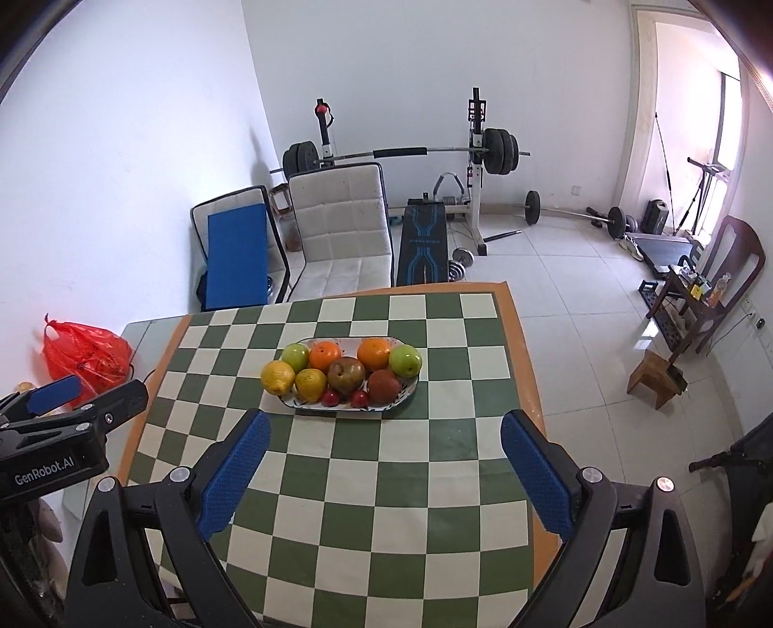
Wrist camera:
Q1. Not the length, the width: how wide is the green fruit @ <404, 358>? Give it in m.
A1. about 0.055 meters

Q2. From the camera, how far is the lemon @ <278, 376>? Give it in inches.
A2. about 18.8 inches

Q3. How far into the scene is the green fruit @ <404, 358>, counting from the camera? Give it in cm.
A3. about 48.9 centimeters

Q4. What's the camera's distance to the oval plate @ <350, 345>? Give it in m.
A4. about 0.583 meters

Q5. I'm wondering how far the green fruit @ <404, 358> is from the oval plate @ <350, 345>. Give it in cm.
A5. about 13.7 centimeters

